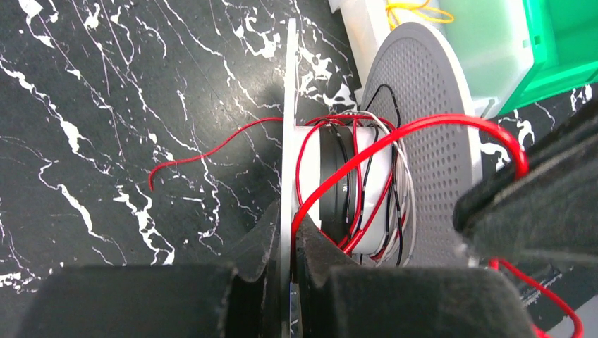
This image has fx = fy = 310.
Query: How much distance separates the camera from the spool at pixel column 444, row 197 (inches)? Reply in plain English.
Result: Looking through the camera, the spool at pixel column 444, row 197 is about 4.7in away.
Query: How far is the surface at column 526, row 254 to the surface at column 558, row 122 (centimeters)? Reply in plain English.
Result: The distance from the surface at column 526, row 254 to the surface at column 558, row 122 is 35.2cm.
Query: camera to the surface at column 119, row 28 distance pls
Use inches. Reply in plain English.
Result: The surface at column 119, row 28 appears at a camera distance of 10.3in.
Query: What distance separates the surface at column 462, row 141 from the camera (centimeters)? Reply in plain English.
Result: The range from the camera to the surface at column 462, row 141 is 10.7cm.
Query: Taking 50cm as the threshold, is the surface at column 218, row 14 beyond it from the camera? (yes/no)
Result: no
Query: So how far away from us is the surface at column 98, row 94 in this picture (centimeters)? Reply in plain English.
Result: The estimated depth of the surface at column 98, row 94 from the camera is 26.6cm.
